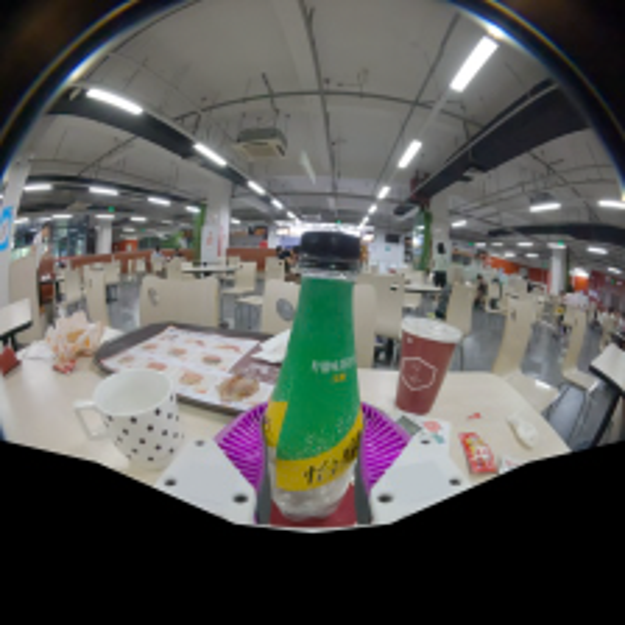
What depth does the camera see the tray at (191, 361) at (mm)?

Approximately 405 mm.

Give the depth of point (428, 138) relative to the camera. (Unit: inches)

It's 129.9 in away.

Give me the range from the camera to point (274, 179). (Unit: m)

6.065 m from the camera.

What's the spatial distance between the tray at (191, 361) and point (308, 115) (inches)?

Approximately 177.3 in.

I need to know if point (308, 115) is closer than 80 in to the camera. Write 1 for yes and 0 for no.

0

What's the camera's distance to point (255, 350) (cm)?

About 48.5 cm from the camera.

